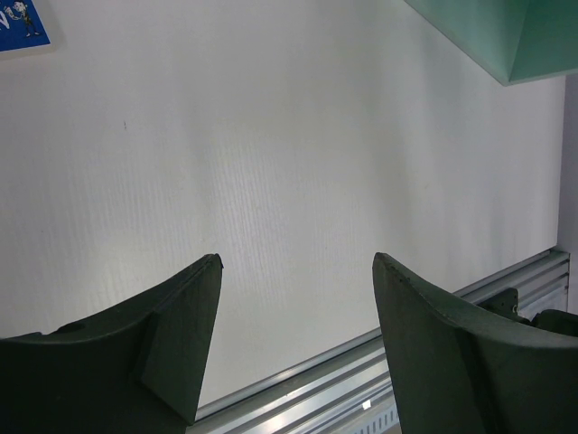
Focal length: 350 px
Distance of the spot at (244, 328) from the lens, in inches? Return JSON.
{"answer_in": 14.3}
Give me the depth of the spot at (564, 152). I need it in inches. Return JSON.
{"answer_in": 26.3}
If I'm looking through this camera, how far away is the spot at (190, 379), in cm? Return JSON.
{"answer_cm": 10.8}
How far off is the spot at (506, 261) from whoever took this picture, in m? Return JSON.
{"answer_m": 0.612}
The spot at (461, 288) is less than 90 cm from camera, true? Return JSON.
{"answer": true}
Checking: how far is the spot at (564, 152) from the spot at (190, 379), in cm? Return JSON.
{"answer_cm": 80.5}
